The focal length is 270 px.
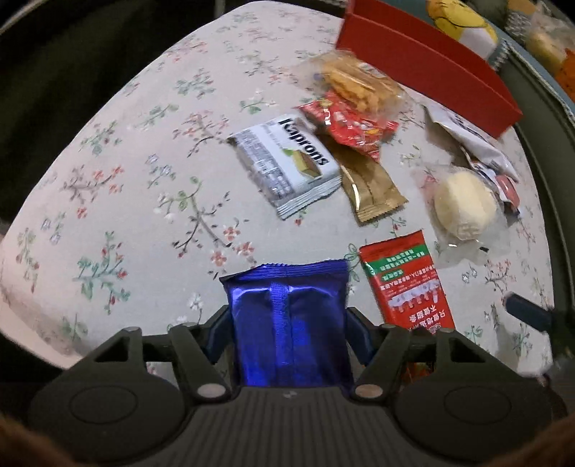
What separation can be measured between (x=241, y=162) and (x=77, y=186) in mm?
142

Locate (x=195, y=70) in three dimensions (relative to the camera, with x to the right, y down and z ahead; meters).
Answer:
(-0.102, -0.194, 0.230)

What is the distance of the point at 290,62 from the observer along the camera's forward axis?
0.259 metres

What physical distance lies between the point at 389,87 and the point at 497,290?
0.762 ft

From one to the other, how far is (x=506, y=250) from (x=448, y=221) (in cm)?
11.5

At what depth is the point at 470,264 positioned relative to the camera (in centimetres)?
20.9

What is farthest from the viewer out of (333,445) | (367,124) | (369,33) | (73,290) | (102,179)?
(369,33)

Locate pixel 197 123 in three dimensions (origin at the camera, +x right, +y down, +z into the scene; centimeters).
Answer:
(-8.0, -11.0, 20.5)

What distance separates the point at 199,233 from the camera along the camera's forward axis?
0.577 feet

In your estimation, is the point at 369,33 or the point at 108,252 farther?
the point at 369,33

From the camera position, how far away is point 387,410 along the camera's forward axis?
0.171 ft

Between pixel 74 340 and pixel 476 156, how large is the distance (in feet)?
1.374

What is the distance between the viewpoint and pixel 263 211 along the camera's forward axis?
0.190 meters

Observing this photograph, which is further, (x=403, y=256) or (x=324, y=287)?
(x=403, y=256)

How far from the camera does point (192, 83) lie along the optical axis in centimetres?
22.2

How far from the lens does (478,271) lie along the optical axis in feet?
0.684

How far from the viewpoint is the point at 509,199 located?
0.733 feet
